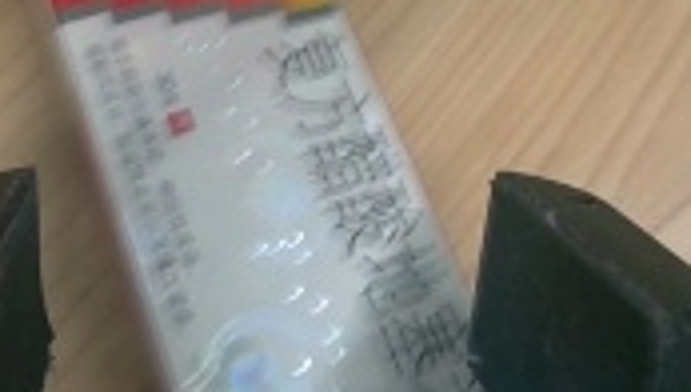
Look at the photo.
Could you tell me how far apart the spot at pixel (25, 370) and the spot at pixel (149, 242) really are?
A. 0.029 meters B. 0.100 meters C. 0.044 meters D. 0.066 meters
A.
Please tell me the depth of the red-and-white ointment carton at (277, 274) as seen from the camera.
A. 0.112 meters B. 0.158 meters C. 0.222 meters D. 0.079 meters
A.
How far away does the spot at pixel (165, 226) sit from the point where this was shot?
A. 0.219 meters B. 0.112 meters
B.
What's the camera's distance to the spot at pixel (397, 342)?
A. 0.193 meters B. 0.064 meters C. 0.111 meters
C.
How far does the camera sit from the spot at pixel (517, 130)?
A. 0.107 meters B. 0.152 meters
B.
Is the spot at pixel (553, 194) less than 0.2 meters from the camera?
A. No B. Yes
B.
